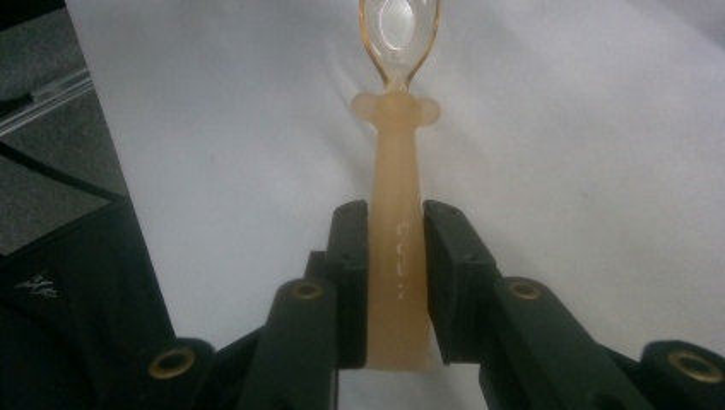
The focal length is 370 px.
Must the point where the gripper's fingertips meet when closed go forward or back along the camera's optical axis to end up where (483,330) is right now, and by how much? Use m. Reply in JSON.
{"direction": "back", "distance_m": 0.041}

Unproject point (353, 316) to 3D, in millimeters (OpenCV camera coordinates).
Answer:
(-2, 22, 73)

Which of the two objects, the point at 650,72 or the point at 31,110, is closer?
the point at 650,72

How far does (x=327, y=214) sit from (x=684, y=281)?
0.12 meters

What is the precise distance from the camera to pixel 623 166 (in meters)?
0.13

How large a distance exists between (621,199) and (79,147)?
1.17m

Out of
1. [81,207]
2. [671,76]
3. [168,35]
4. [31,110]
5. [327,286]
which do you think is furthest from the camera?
[31,110]

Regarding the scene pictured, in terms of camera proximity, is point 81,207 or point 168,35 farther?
point 81,207

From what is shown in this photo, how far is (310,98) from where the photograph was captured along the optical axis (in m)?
0.15

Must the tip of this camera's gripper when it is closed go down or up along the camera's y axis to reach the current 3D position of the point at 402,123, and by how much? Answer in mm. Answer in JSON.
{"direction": "up", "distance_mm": 33}

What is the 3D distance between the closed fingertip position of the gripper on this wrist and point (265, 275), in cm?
4.8

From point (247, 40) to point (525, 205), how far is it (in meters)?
0.14

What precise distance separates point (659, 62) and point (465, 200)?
3.73 inches

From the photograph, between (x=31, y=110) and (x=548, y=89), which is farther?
(x=31, y=110)

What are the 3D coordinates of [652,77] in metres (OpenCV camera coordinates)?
(0.110, -0.048, 0.139)

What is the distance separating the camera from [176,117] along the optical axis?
156mm

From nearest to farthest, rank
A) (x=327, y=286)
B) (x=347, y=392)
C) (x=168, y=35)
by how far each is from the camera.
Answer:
(x=327, y=286) → (x=347, y=392) → (x=168, y=35)

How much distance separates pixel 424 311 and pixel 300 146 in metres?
0.09

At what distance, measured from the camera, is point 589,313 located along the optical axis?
0.370 ft

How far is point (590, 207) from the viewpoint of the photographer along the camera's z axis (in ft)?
0.41

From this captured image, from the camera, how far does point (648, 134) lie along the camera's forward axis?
0.13 m

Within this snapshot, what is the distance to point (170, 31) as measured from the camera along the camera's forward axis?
6.85 inches

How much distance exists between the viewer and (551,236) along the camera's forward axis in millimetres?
122

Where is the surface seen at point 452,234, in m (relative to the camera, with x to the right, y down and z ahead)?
(0.020, 0.006, 0.083)

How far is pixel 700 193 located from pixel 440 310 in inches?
4.25

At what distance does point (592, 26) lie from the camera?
15.1 cm

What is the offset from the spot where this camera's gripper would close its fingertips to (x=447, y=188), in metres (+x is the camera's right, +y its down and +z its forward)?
(0.021, -0.013, 0.020)
